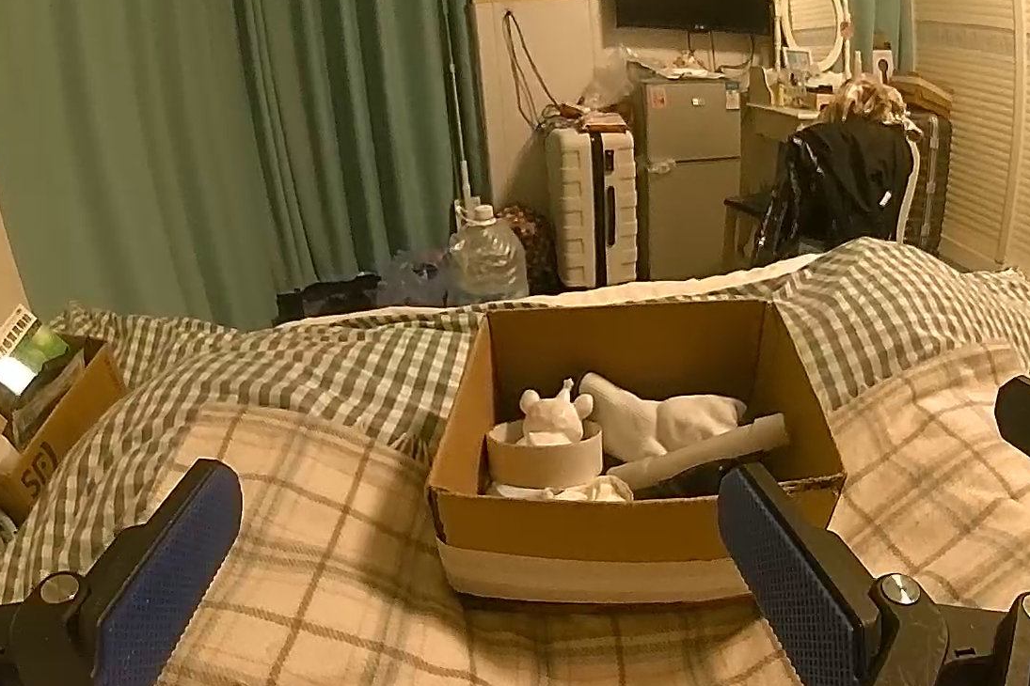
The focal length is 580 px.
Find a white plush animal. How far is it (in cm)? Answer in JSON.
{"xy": [549, 419], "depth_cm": 39.8}
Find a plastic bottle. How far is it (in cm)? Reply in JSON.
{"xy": [487, 262], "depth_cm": 180.0}
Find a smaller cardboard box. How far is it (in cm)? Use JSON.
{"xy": [659, 551], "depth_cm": 26.4}
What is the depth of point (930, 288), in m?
0.43
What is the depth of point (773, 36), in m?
2.10
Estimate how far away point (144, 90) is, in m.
1.23
